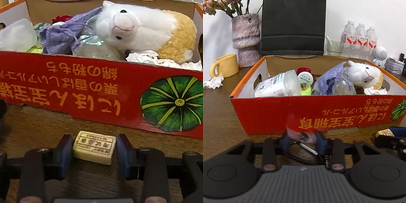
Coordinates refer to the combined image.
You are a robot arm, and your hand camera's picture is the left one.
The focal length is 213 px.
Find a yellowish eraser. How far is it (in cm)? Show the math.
Position in the image: (94, 148)
Edges: (91, 162), (96, 133)
Size in pixels = √((96 - 91)² + (162 - 133)²) = 29 px
True size ≈ 2.2 cm
Depth = focal length × true size / size in pixels = 213 × 2.2 / 29 = 16.2 cm
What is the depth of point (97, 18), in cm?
23.0
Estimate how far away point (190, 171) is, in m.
0.072
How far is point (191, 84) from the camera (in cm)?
14.1
